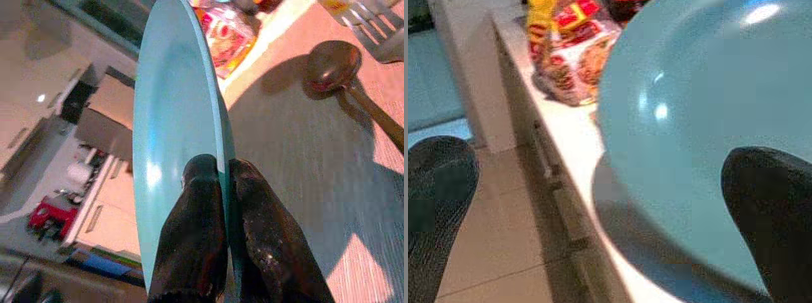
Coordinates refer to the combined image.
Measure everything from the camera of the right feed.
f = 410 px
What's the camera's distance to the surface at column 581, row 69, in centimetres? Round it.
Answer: about 45 centimetres
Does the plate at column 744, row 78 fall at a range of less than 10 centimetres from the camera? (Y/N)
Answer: N
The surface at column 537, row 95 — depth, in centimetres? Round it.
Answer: about 54 centimetres
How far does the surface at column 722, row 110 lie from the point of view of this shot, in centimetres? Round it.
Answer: about 23 centimetres
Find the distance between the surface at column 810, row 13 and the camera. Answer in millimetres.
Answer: about 244 millimetres
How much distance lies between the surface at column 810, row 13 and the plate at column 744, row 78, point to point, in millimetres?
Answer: about 55 millimetres
